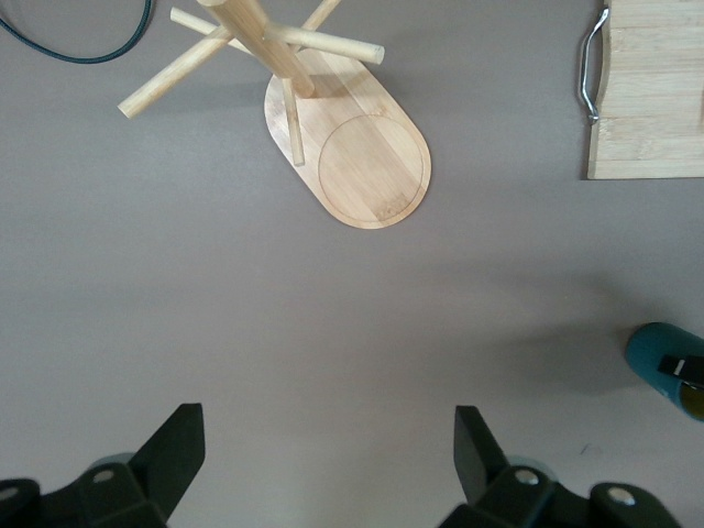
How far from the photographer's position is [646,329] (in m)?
0.524

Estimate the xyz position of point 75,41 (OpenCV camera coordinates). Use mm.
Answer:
(-317, -257, 478)

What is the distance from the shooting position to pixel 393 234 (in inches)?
20.31

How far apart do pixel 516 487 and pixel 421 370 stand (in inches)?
18.27

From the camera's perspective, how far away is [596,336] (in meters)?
0.538

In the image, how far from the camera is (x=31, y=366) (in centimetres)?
57.2

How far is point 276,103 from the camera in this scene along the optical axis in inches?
18.74

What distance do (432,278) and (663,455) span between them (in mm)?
405

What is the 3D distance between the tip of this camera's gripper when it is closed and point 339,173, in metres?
0.370

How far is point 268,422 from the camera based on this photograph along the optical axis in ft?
1.904

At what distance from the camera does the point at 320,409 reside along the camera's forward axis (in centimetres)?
57.3

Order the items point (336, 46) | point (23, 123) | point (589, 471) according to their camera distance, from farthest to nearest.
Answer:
point (589, 471), point (23, 123), point (336, 46)

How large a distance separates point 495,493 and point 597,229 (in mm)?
492

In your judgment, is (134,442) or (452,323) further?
(134,442)

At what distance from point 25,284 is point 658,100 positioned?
30.87 inches

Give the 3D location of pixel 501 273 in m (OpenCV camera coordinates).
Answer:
(0.178, 0.006, 0.522)

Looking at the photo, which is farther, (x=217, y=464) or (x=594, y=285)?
(x=217, y=464)

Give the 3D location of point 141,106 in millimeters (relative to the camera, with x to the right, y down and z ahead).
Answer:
(-123, -93, 243)

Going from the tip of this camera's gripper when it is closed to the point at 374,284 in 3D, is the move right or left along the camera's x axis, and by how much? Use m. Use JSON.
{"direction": "right", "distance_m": 0.034}

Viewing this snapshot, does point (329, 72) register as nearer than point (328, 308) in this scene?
Yes

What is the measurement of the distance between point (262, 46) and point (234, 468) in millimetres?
546

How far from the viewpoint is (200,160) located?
503 millimetres

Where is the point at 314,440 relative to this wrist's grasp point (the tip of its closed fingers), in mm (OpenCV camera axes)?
(-47, 174, 420)

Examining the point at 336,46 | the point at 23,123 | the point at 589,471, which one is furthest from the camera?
the point at 589,471

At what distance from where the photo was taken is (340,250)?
52.2 centimetres

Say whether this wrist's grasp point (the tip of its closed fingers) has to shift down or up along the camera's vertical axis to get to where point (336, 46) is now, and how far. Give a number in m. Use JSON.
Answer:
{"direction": "up", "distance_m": 0.193}

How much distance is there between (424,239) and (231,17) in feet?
1.117
